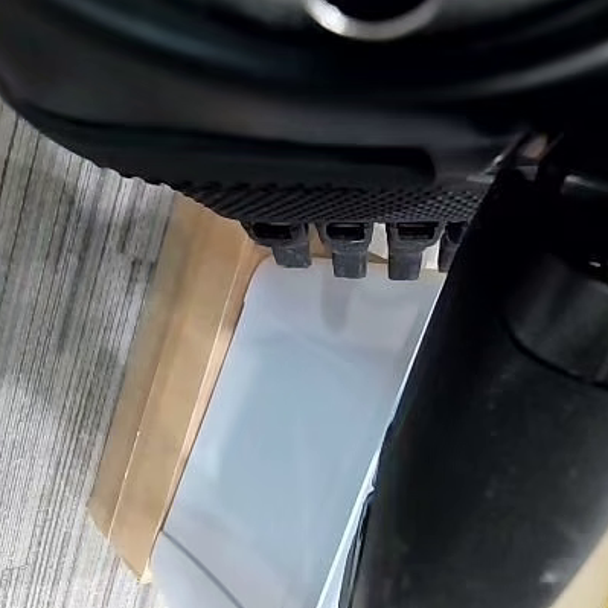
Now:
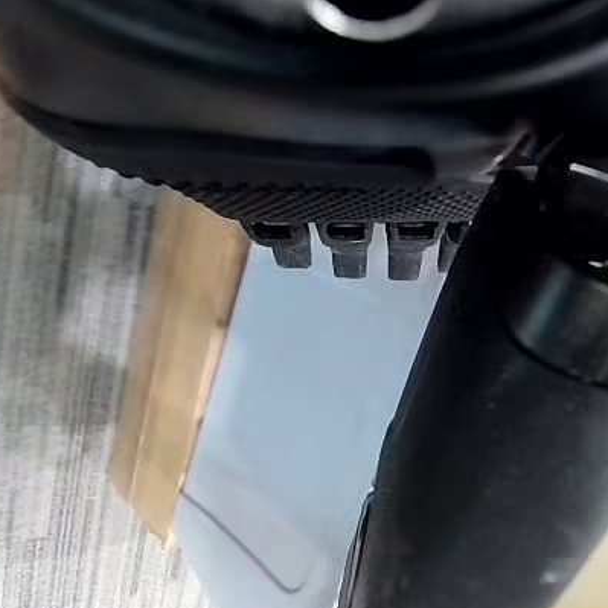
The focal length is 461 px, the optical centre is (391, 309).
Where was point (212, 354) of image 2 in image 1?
[198, 401]
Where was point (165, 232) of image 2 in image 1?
[163, 284]
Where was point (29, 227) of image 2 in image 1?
[39, 278]
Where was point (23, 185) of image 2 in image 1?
[37, 242]
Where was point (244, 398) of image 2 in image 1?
[226, 445]
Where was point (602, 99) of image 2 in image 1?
on the gripper
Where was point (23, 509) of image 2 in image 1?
[3, 539]
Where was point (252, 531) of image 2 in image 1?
[224, 571]
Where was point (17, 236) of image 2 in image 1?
[28, 285]
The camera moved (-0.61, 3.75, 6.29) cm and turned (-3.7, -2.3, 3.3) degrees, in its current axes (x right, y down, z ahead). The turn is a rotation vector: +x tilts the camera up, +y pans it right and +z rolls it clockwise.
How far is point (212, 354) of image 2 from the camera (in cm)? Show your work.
Match in image 1: (198, 401)
Lens distortion: small
Without the rotation = (198, 401) rotated by (3.7, 2.3, -3.3) degrees = (226, 379)
Shift in y = 379 - 354 = 25 px
Pixels from centre = 379 - 309 = 70 px
Depth = (focal length × move down - pixels from centre × move ahead) / shift = (461 × 3.75 - 70 × 6.29) / 25 = (1728.75 - 440.3) / 25 = 1288.45 / 25 = 51.5 cm
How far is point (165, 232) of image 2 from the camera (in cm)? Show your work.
Match in image 1: (163, 284)
Lens distortion: small
Without the rotation = (163, 284) rotated by (3.7, 2.3, -3.3) degrees = (183, 267)
Shift in y = 267 - 232 = 35 px
Pixels from centre = 267 - 309 = -42 px
Depth = (focal length × move down - pixels from centre × move ahead) / shift = (461 × 3.75 - (-42) × 6.29) / 35 = (1728.75 - (-264.18)) / 35 = 1992.93 / 35 = 56.9 cm
